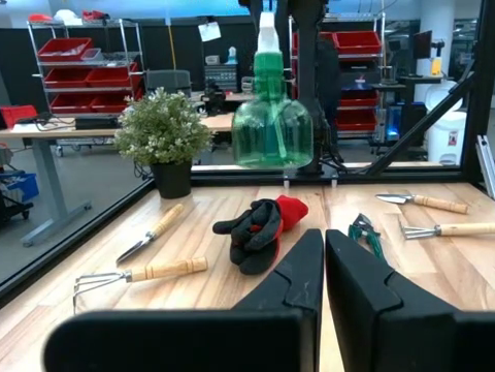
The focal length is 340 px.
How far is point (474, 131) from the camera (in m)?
0.717
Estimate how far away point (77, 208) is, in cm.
281.2
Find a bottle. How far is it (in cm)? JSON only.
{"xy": [272, 122], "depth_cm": 32.9}
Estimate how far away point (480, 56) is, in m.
0.668
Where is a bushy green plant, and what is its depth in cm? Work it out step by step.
Pixel: (162, 137)
Opposite edges: (122, 127), (203, 124)
Size in the image = √((203 − 122)² + (127 − 124)²) = 81 px
Physical size ≈ 14.8 cm
Depth = focal length × physical size ÷ size in the image = 340 × 14.8 ÷ 81 = 62.1 cm
